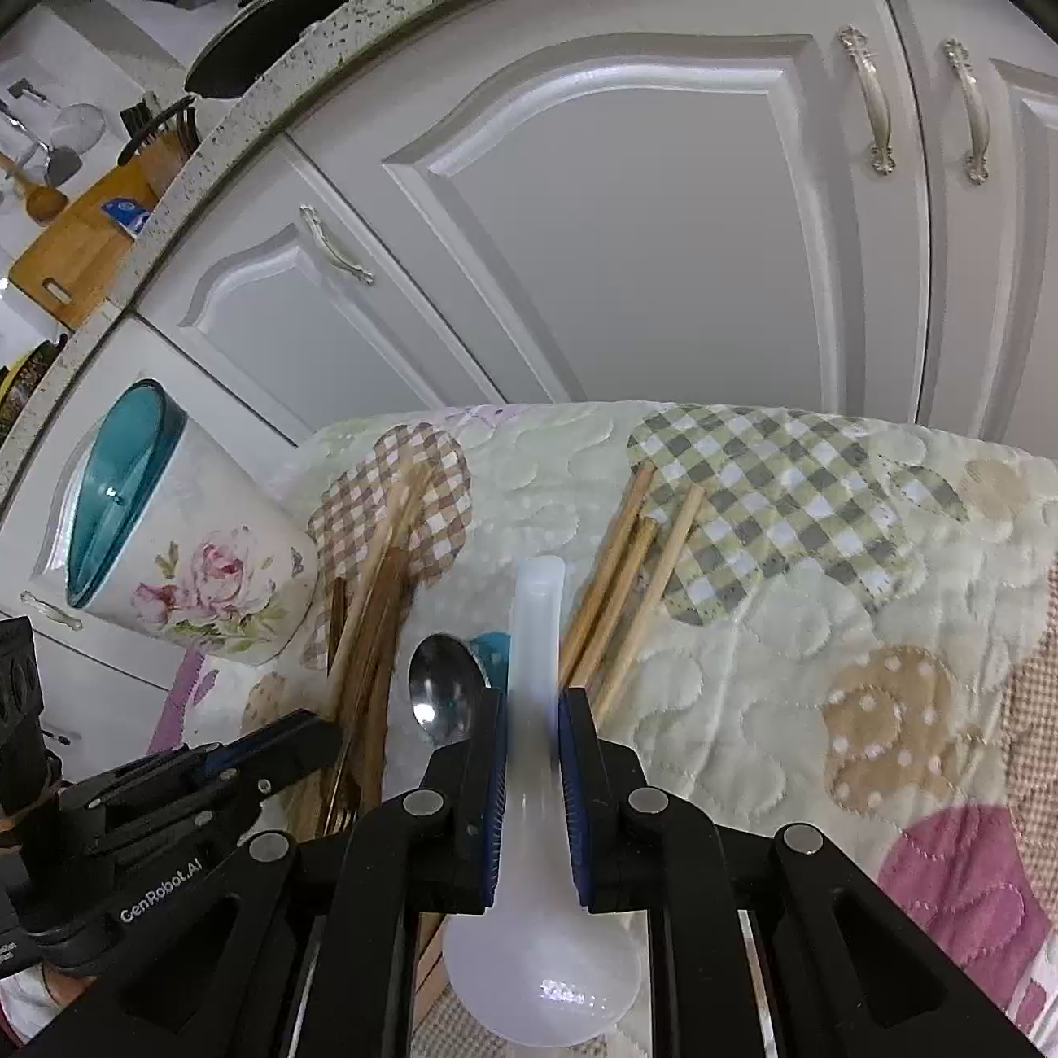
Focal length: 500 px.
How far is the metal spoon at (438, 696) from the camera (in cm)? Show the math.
True span ≈ 3.5 cm
Opposite edges: (423, 731), (463, 641)
Span in pixels = √((463 − 423)² + (731 − 641)²) = 98 px
Distance from the camera = focal length × true span ÷ span in pixels = 500 × 3.5 ÷ 98 = 17.9 cm
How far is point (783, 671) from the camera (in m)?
0.135
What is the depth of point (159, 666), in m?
0.614
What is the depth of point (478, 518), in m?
0.222
